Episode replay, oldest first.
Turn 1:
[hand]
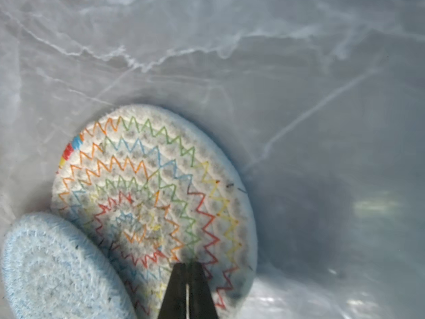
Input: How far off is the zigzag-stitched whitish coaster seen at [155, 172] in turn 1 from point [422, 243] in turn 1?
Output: About 9.3 centimetres, straight-line.
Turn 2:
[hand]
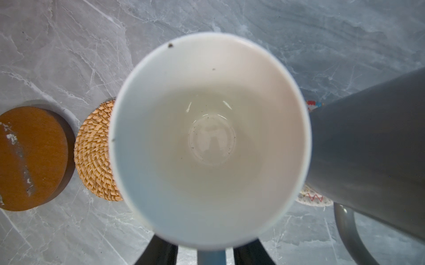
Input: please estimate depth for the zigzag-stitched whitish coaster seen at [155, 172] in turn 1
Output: 9.4 centimetres or so.
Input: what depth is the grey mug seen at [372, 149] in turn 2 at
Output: It's roughly 6.6 centimetres from the lens.
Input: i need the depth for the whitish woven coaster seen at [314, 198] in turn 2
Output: Its depth is about 15.5 centimetres.
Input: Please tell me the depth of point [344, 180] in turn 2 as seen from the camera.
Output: 8.1 centimetres or so.
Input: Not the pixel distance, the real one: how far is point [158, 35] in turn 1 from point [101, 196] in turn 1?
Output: I'd say 7.3 centimetres.
